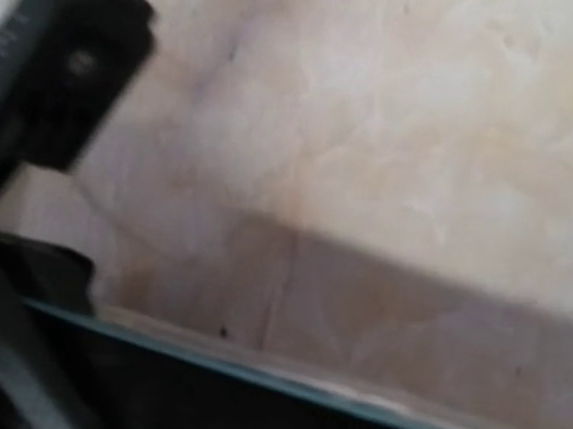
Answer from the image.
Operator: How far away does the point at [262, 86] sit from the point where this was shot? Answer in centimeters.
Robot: 23.6 centimeters.
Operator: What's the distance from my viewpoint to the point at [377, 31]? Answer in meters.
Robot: 0.205 meters.
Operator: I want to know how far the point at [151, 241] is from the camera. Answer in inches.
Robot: 10.3 inches.
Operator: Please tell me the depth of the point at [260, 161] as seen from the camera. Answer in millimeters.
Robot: 228 millimeters.
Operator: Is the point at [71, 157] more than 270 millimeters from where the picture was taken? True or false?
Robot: False.
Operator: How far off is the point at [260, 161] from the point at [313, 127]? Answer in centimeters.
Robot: 2.3 centimeters.
